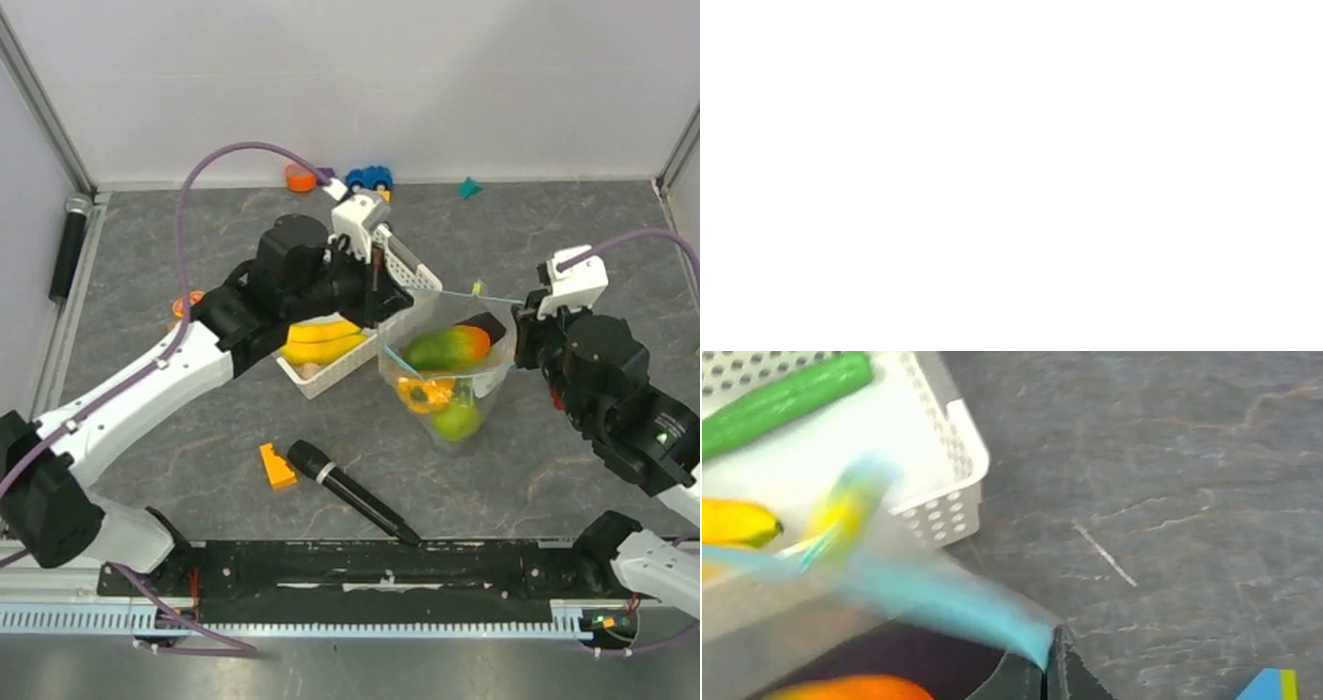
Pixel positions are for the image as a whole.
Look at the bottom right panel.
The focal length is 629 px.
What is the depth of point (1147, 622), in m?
0.44
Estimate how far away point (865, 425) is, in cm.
50.0
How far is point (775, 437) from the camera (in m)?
0.49
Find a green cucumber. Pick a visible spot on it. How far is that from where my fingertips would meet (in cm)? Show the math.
Where the fingertips would meet: pixel (1046, 636), depth ≈ 15.0 cm
Green cucumber: pixel (737, 412), depth ≈ 47.2 cm
Ahead = object depth - fingertip depth = 47.2 - 15.0 = 32.2 cm
Right of the fingertips ≈ -23.7 cm
Down from the fingertips ≈ -13.3 cm
Distance = √(ahead² + right² + down²) = √(32.2² + (-23.7)² + (-13.3)²) = 42.1 cm
